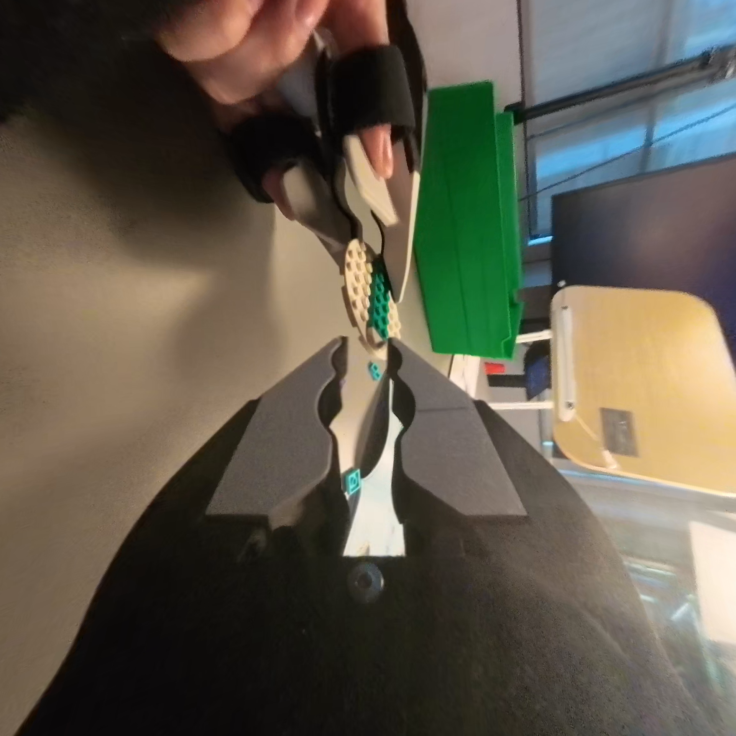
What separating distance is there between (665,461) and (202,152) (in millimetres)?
590

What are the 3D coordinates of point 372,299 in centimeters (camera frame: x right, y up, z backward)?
(0.2, 3.4, -15.3)

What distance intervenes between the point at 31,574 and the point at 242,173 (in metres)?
0.165

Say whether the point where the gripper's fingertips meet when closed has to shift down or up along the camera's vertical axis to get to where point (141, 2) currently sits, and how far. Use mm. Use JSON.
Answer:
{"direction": "up", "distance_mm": 83}

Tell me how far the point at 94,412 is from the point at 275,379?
8.7 cm

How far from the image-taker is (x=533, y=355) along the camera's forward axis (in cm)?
156.6

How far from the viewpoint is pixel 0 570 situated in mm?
93

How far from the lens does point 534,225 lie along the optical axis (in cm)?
252.7

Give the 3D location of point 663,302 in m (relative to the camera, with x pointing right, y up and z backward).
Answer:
(0.510, 0.113, -0.533)

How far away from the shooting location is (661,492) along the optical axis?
4.054 m

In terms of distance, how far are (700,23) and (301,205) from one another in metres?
2.921

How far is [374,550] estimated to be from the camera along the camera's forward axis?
0.282m

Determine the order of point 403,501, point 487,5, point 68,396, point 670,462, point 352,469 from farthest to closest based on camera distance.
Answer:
point 487,5 → point 670,462 → point 352,469 → point 68,396 → point 403,501

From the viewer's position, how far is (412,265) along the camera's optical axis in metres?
0.377

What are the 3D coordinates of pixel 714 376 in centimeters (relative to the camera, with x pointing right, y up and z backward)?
(51.2, -1.2, -45.6)

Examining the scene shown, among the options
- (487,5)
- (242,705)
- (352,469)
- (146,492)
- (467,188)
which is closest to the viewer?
(242,705)

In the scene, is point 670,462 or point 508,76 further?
point 508,76

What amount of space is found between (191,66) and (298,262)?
10.7cm

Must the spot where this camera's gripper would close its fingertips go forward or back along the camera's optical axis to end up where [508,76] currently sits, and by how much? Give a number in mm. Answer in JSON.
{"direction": "forward", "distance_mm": 1806}

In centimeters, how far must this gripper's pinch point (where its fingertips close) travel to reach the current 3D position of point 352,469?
14.3

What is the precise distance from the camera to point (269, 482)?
71 millimetres

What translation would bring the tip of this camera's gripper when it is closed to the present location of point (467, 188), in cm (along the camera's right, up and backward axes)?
(10.1, 16.9, -16.1)

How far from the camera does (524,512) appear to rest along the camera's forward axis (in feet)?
0.211

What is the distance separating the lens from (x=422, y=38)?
1967 millimetres

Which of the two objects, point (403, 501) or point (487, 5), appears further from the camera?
point (487, 5)

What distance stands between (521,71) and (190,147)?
271.8 centimetres
